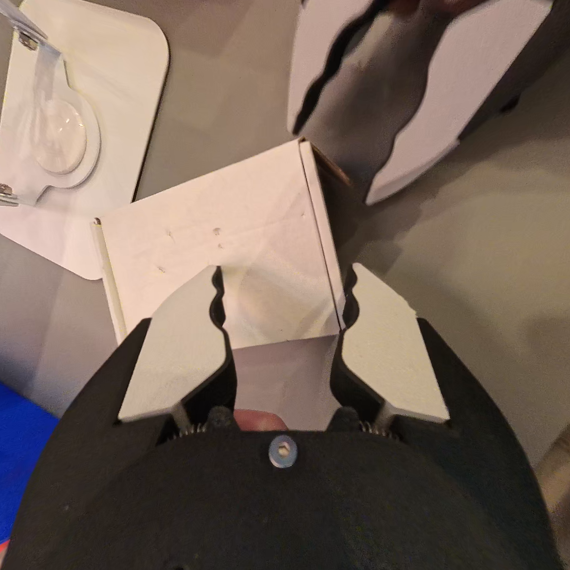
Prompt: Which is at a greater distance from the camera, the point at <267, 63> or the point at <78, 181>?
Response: the point at <78, 181>

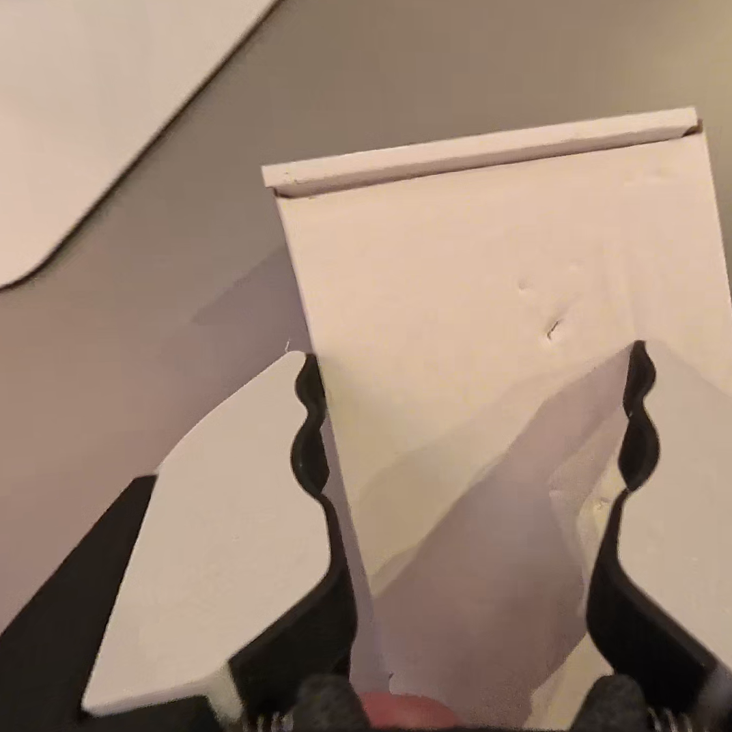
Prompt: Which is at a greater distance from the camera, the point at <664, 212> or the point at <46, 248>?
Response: the point at <46, 248>

